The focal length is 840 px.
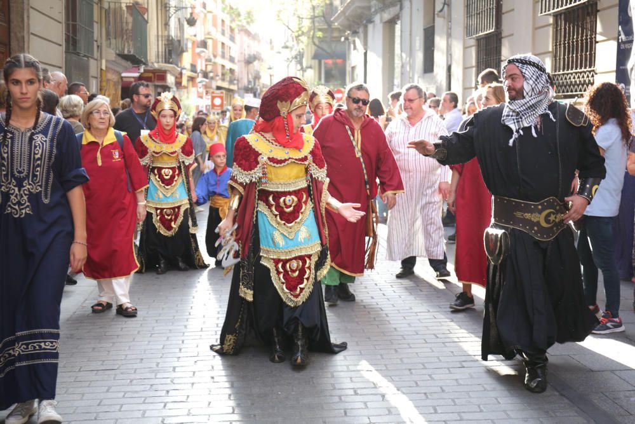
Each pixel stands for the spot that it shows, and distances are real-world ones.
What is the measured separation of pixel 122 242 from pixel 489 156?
3.60 m

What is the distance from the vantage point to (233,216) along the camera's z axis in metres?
5.99

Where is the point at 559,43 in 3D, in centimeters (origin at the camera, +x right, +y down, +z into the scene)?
(392, -272, 1354)

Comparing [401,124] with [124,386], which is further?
[401,124]

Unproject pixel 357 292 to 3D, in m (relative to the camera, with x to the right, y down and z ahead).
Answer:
(0.41, 0.82, 8.55)

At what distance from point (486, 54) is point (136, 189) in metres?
11.5

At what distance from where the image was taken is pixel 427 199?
30.0ft

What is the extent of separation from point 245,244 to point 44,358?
1726mm

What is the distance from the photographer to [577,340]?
18.1ft

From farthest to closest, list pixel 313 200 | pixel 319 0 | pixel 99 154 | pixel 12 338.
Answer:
pixel 319 0 > pixel 99 154 > pixel 313 200 > pixel 12 338

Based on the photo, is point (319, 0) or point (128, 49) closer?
point (128, 49)

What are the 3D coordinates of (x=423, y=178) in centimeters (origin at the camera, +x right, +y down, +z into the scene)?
(116, -37, 911)

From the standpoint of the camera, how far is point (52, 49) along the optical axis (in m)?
15.7

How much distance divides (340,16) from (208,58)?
42.2 metres

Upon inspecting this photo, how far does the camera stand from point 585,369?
5.70 metres

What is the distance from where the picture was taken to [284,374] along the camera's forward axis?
5.67 meters

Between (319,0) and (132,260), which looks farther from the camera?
(319,0)

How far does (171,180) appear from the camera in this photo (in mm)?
9695

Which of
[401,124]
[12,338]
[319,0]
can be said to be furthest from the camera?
[319,0]

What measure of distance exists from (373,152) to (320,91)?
3.22m

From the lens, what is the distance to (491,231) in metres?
5.53

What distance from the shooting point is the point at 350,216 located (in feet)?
18.6

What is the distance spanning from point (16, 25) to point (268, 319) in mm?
9601
